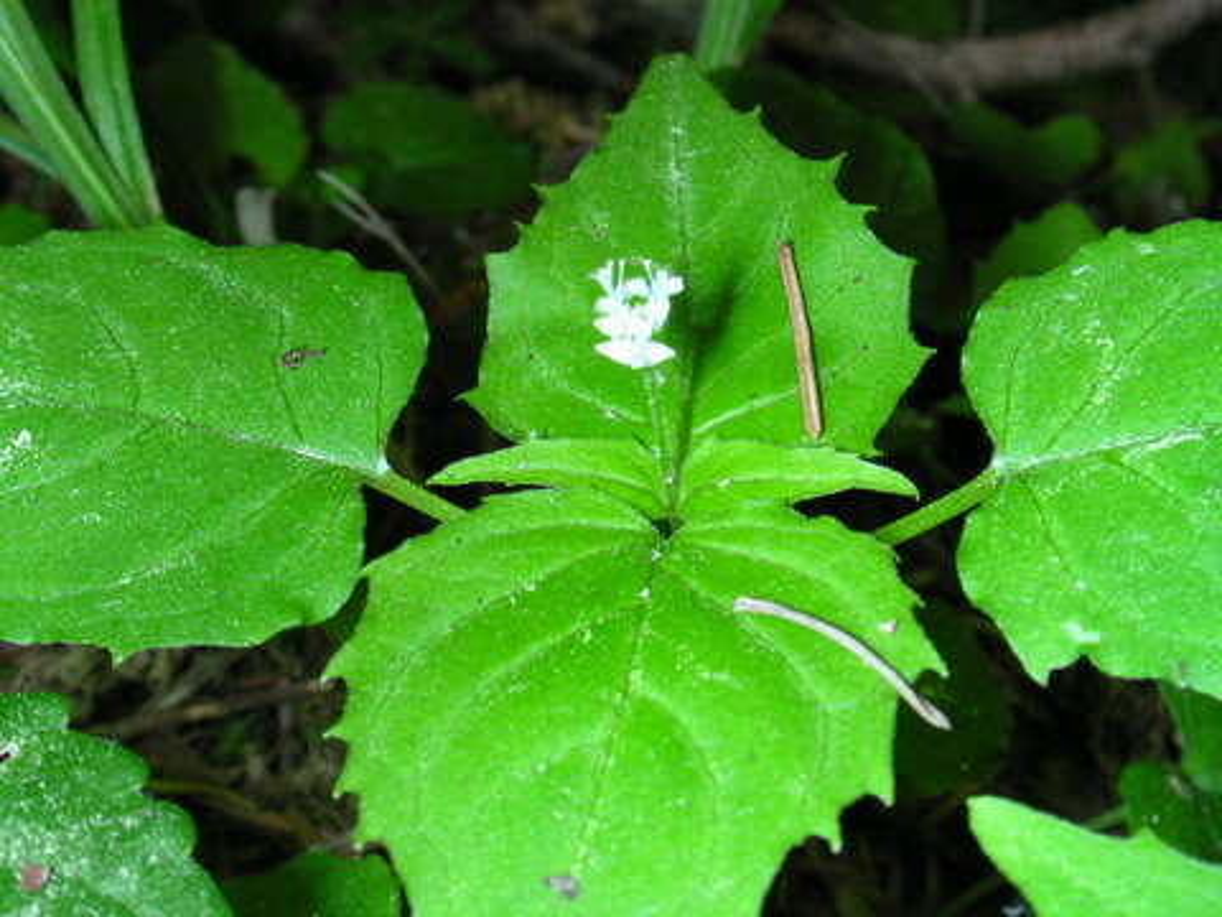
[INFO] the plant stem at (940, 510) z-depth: 0.167 metres
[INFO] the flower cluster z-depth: 0.162 metres
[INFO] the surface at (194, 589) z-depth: 0.162 metres
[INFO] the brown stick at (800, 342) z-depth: 0.167 metres
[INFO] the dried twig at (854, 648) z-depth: 0.148 metres
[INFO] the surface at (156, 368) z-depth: 0.170 metres
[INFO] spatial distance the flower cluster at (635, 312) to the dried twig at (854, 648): 0.034 metres
